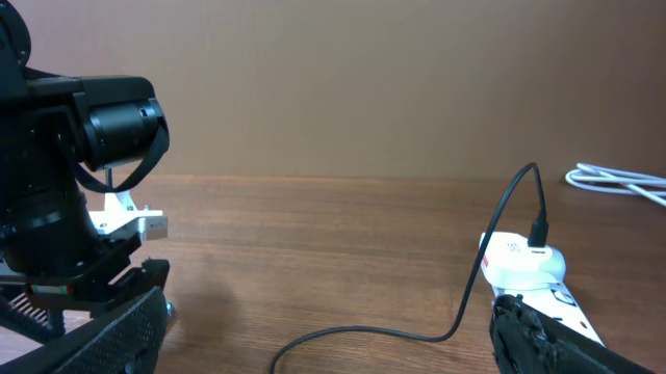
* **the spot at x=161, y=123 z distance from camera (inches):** 10.8
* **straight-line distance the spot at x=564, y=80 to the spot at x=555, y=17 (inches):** 3.8
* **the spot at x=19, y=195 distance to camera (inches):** 8.6
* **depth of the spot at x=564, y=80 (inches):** 20.7
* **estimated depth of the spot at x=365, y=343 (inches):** 12.0
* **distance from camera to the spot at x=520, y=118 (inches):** 22.1
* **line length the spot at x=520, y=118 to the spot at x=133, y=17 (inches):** 26.9
